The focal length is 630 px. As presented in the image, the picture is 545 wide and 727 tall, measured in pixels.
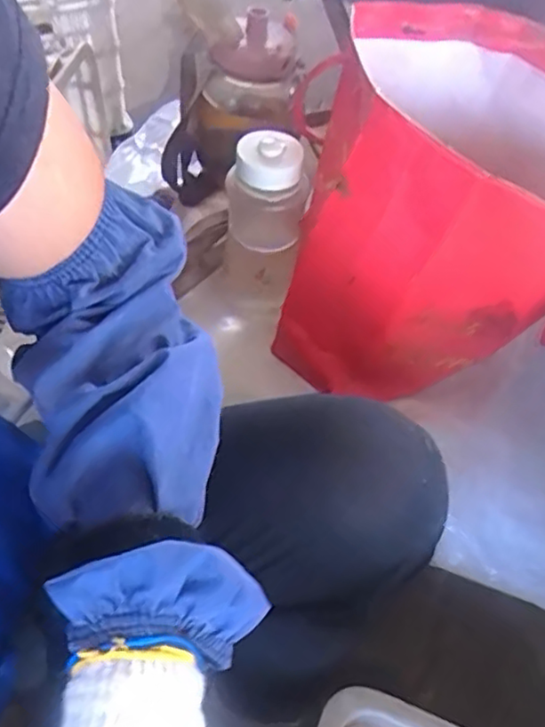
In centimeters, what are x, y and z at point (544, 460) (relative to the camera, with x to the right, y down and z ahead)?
(25.3, 9.1, 58.1)

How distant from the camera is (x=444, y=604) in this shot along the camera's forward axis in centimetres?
72.5

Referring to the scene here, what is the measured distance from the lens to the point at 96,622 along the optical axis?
21.9 centimetres

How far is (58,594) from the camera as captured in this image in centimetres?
22.1

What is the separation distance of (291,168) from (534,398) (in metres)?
0.312

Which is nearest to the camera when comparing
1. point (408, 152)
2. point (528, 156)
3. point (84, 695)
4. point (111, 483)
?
point (84, 695)

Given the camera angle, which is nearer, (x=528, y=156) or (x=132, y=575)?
(x=132, y=575)

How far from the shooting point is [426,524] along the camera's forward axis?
0.341 metres

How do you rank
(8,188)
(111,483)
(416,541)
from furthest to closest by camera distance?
(416,541), (111,483), (8,188)

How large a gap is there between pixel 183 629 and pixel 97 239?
174 millimetres

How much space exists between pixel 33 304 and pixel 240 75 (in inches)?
18.25

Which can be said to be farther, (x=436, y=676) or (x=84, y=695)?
(x=436, y=676)

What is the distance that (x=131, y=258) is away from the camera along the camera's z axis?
0.303 meters

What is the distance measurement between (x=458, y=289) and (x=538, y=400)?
0.171m

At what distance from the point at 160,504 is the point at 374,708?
0.285 metres

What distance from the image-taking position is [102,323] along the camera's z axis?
290 mm

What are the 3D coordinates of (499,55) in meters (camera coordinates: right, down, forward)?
(0.191, -0.256, 0.566)

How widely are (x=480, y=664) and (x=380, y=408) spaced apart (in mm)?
497

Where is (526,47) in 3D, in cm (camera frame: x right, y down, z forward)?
(20.4, -25.1, 54.0)

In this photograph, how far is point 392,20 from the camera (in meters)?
0.568

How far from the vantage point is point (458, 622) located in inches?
28.11

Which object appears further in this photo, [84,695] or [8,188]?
[8,188]

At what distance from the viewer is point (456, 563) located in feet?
1.895
